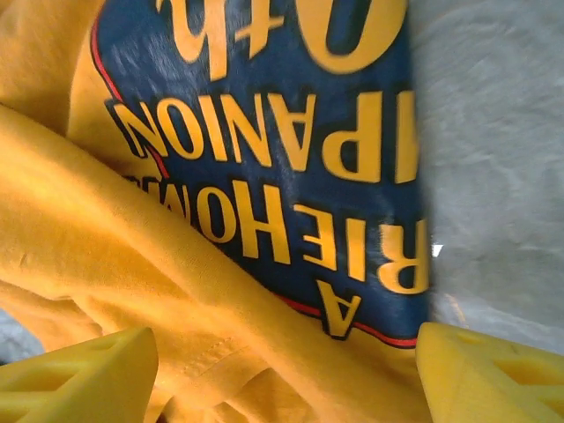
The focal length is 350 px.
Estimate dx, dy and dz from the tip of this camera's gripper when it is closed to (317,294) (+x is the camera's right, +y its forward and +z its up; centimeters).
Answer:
(1.1, 2.5, 0.7)

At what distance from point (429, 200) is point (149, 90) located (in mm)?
96

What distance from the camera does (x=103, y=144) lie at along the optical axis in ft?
0.439

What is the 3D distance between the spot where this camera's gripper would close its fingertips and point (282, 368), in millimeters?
15

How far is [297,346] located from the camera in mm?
103

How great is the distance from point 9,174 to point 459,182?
0.149m

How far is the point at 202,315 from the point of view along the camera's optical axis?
11.9 centimetres

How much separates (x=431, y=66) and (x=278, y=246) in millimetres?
70

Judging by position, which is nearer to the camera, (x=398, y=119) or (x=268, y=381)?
(x=398, y=119)

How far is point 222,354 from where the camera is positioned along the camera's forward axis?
0.127 metres

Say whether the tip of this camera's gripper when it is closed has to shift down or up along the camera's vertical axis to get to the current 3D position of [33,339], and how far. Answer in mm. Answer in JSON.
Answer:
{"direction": "down", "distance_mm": 80}

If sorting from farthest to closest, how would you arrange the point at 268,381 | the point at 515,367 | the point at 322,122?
the point at 268,381 → the point at 322,122 → the point at 515,367

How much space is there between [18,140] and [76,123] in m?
0.026

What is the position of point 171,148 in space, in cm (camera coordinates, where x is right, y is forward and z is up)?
(-3.9, 12.1, 2.2)

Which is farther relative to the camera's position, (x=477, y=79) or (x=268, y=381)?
(x=268, y=381)

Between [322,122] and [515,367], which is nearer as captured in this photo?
[515,367]

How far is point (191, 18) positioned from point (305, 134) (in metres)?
0.047

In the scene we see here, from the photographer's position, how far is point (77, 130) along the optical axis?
0.446ft

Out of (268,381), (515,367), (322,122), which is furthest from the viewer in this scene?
(268,381)

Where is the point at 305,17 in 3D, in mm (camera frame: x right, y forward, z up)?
(6, 85, 48)

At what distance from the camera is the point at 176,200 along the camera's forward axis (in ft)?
0.423

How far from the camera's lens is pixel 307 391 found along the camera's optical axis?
105 millimetres

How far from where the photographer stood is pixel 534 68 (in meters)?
0.077

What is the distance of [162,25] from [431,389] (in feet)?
0.416

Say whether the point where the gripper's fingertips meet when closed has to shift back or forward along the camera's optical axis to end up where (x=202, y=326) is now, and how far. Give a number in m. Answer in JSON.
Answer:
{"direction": "forward", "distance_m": 0.029}

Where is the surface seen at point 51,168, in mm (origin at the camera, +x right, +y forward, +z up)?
(-75, 111, 14)

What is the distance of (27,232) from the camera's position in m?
0.125
